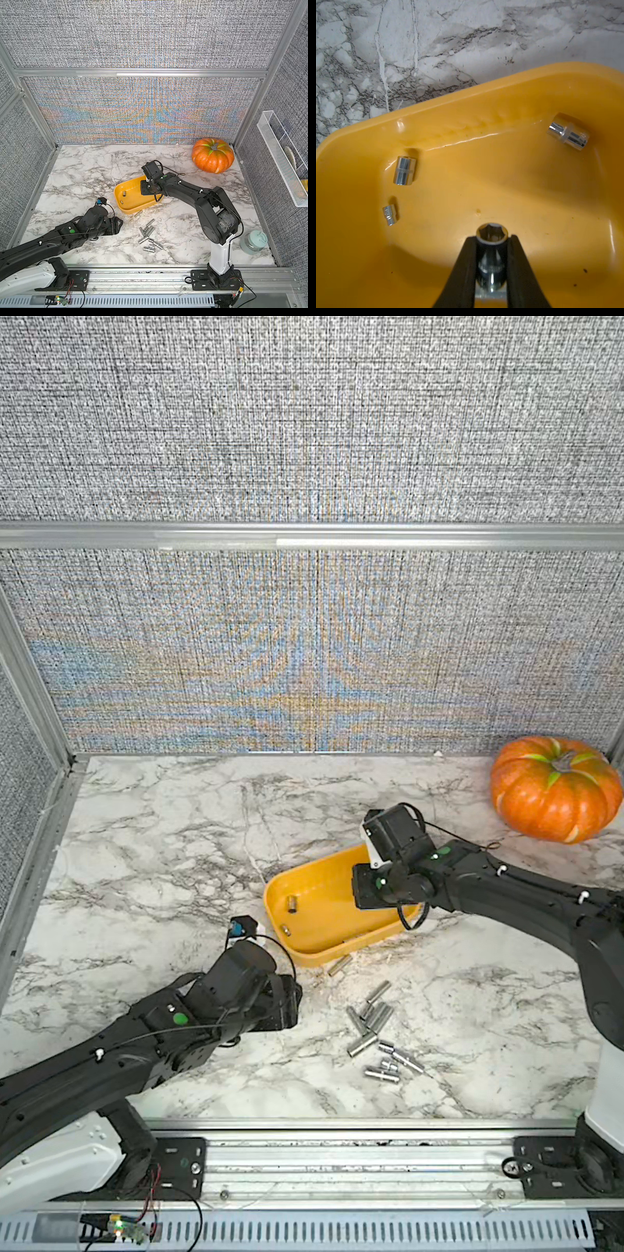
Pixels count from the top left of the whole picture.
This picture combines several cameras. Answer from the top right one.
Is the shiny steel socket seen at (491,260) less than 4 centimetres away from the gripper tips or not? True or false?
true
